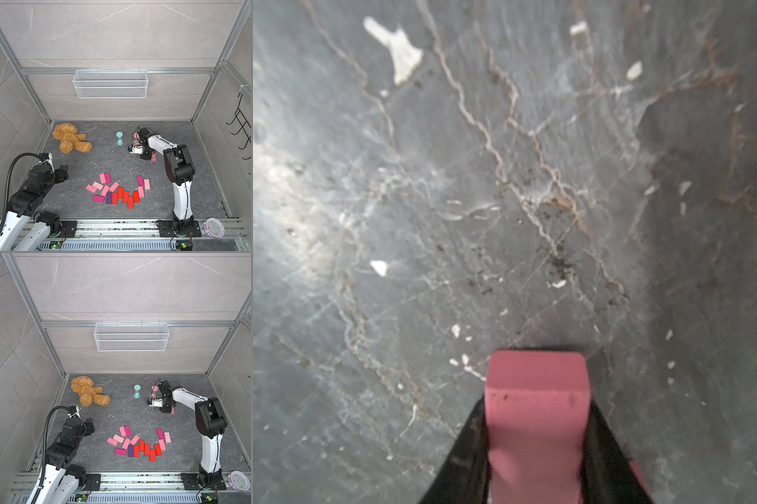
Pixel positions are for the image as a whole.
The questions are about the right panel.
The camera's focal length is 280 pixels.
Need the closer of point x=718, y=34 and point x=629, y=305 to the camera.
Point x=718, y=34 is in front.
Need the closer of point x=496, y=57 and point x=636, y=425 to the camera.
Point x=496, y=57 is in front.
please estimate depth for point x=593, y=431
75 mm or so.
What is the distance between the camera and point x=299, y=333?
I'd say 86 mm.
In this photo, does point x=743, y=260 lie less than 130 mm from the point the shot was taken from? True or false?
true
